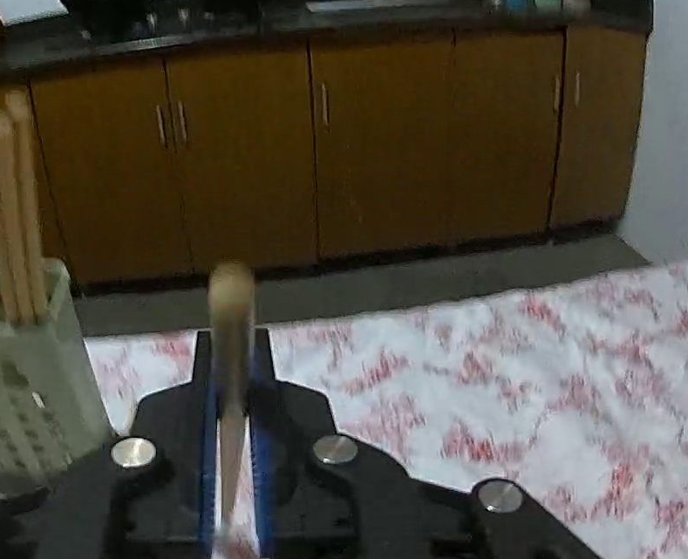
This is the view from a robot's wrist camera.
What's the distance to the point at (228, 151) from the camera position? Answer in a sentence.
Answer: From the lens, the point at (228, 151) is about 139.8 centimetres away.
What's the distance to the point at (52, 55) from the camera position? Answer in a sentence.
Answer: From the lens, the point at (52, 55) is about 121.6 centimetres away.
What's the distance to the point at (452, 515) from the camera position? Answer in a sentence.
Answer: From the lens, the point at (452, 515) is about 7.9 centimetres away.
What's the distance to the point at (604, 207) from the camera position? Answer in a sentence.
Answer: From the lens, the point at (604, 207) is about 178.3 centimetres away.
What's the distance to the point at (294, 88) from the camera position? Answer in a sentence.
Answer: From the lens, the point at (294, 88) is about 134.6 centimetres away.
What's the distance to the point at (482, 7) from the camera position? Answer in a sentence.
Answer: From the lens, the point at (482, 7) is about 154.9 centimetres away.
